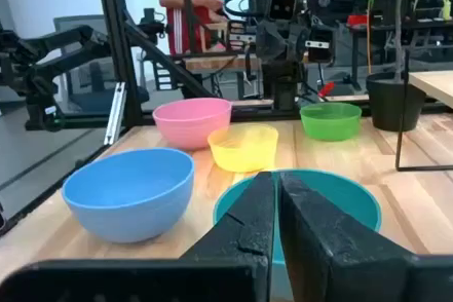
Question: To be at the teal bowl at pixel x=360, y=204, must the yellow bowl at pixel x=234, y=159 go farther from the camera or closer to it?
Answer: closer

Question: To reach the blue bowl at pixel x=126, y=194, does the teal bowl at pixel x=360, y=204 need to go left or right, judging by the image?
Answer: left

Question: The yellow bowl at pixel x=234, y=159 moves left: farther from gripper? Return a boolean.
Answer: true

